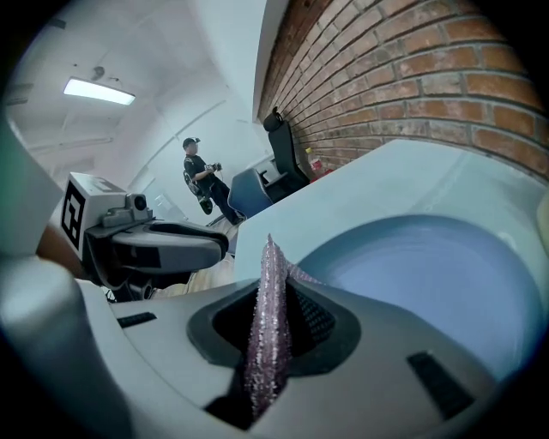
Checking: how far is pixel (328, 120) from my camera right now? 59.0 centimetres.
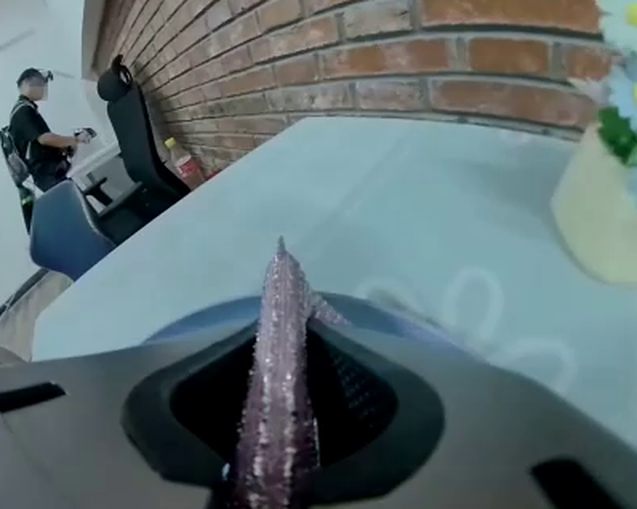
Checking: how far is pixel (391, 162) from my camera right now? 26.4 centimetres.
